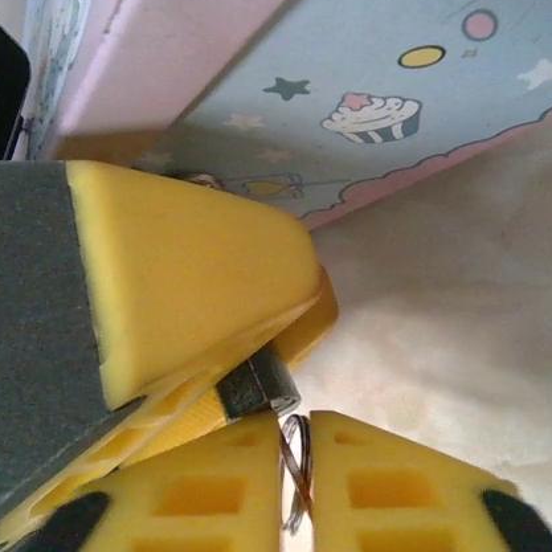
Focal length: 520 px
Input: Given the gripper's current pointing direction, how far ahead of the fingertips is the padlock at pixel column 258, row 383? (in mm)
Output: approximately 6 mm
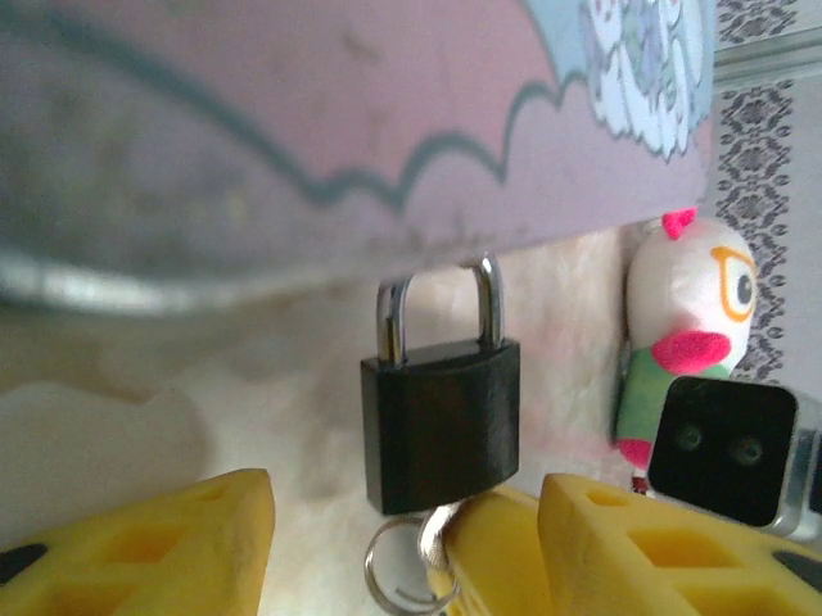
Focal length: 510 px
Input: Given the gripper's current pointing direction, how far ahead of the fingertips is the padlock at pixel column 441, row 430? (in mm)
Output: approximately 6 mm
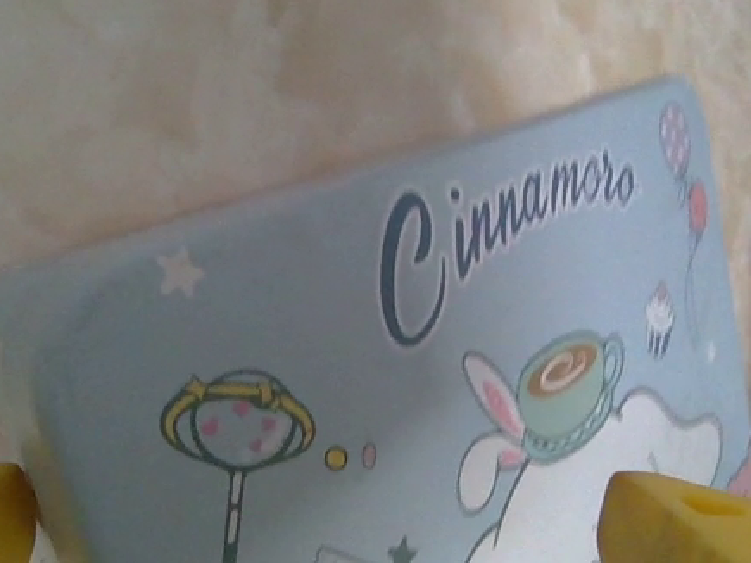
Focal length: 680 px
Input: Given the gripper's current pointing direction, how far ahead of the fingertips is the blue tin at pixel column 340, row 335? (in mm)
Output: approximately 10 mm
